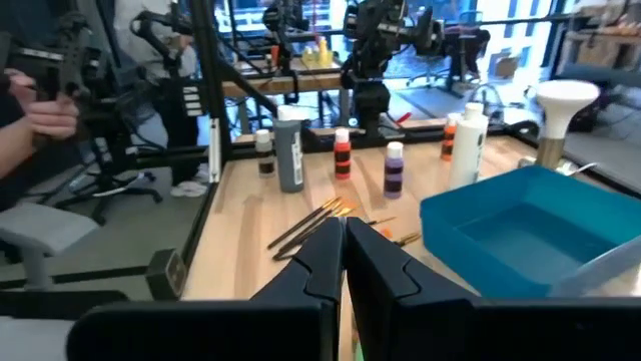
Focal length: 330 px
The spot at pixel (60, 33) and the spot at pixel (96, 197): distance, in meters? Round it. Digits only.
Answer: 2.12
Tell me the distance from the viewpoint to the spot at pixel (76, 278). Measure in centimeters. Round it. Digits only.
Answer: 161
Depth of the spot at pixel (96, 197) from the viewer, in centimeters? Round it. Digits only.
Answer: 232
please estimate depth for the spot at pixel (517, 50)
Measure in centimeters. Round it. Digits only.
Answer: 440
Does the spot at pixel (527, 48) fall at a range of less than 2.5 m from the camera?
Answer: No.
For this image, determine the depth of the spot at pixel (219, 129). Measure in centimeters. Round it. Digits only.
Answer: 74
